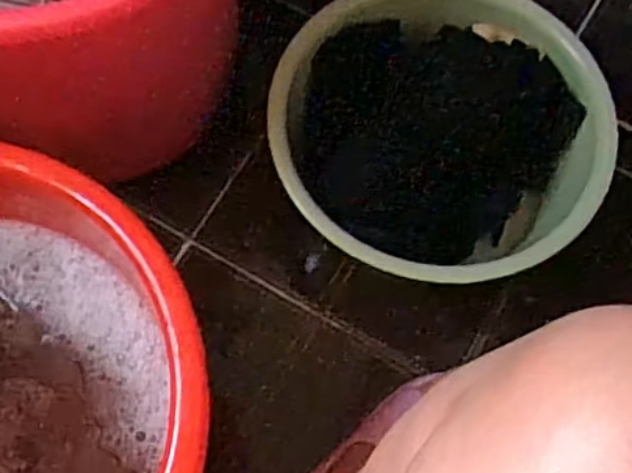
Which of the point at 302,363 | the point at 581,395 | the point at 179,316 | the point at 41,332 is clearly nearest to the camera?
the point at 581,395

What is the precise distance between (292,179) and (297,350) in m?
0.167

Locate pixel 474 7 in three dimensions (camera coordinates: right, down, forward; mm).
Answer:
(152, -222, 770)

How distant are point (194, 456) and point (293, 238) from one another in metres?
0.408

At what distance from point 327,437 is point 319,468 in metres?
0.041

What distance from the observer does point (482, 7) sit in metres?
0.767

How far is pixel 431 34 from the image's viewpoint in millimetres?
788

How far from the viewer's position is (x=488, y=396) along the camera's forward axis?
30.0 cm

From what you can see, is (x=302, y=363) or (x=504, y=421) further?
(x=302, y=363)

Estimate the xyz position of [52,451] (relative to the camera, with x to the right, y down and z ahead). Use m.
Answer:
(-0.178, 0.146, 0.517)

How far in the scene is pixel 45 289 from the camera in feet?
1.814

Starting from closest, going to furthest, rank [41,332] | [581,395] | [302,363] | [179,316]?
[581,395] < [179,316] < [41,332] < [302,363]

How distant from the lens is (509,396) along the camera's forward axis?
29.0cm

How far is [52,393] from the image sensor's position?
0.530 metres

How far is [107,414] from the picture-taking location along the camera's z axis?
52.9 centimetres

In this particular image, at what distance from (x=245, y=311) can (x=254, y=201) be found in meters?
0.129

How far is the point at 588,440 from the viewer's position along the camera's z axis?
25.6 centimetres

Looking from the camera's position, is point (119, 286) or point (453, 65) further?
point (453, 65)

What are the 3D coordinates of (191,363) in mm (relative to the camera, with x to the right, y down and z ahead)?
(-73, 74, 450)

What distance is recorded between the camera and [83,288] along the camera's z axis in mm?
554

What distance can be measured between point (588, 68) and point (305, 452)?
44.4cm

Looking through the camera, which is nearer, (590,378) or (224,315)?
(590,378)

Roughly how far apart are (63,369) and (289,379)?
0.261 metres
